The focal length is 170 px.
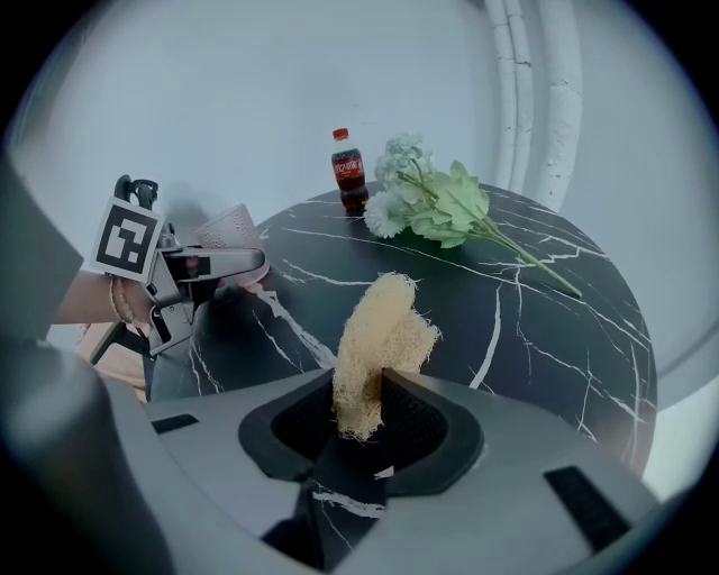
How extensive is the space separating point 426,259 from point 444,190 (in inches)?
3.05

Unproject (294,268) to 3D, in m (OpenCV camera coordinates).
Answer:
(-0.092, -0.025, 0.225)

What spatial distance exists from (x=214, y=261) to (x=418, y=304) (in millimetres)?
214

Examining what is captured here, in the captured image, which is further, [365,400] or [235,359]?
[235,359]

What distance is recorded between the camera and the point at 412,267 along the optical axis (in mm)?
182

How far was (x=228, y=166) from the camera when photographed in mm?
532

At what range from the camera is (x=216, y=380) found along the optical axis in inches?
4.81

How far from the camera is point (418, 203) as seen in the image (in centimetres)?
18.3

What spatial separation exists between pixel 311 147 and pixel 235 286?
2.099 feet

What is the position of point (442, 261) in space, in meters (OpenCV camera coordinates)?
(0.092, -0.029, 0.181)

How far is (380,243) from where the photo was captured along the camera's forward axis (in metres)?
0.230

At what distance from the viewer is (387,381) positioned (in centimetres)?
9.0

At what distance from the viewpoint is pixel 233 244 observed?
0.173m

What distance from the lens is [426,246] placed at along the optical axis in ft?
0.675

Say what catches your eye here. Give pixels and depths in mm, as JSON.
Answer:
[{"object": "loofah", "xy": [376, 337], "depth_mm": 99}]

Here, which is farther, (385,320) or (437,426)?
(385,320)

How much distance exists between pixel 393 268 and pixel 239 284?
220 millimetres

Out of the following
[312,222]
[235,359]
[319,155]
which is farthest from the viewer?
[319,155]
